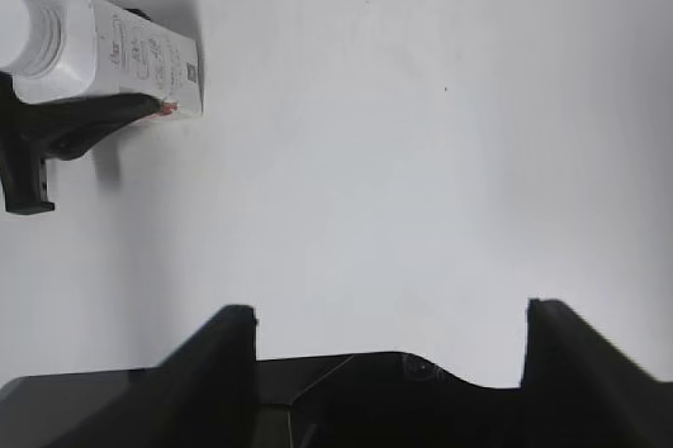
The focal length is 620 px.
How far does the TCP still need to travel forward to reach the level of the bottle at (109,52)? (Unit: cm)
26.9 cm.
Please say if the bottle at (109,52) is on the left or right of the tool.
Left.
